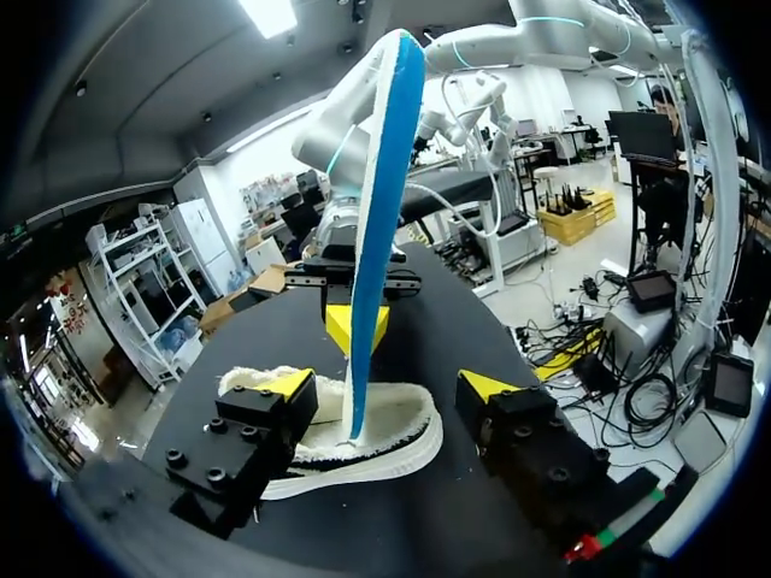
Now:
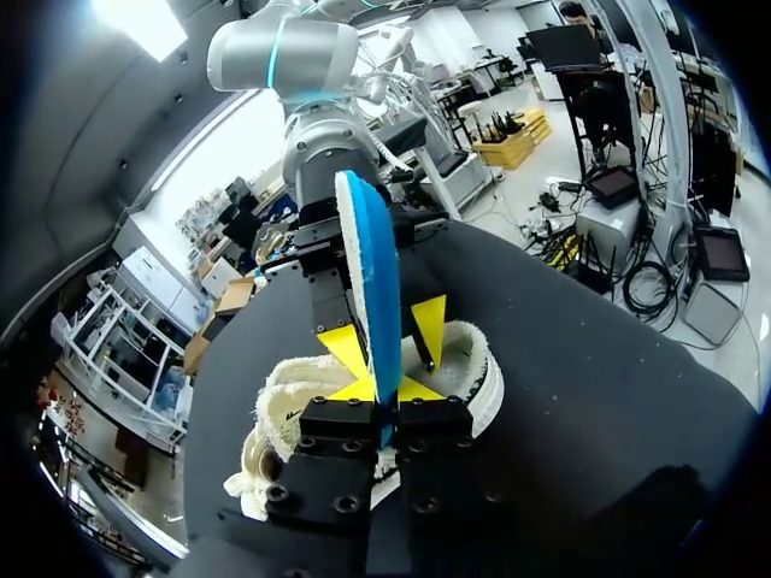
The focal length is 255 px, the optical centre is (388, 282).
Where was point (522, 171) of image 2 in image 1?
[575, 250]
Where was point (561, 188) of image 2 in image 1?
[607, 277]
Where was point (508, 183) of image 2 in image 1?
[559, 258]
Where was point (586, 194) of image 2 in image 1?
[624, 291]
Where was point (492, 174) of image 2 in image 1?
[546, 244]
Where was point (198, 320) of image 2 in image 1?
[229, 286]
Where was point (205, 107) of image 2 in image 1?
[299, 93]
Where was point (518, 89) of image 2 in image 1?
[597, 164]
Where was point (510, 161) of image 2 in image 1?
[567, 237]
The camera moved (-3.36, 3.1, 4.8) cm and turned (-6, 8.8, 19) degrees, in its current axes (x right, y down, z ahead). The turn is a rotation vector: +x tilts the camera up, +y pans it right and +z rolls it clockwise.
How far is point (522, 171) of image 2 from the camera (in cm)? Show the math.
Match in image 1: (575, 250)
Lens distortion: too large to triangulate
Estimated depth ~ 168.7 cm
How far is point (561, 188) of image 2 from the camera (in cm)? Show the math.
Match in image 1: (607, 277)
Lens distortion: too large to triangulate
Estimated depth ~ 130.9 cm
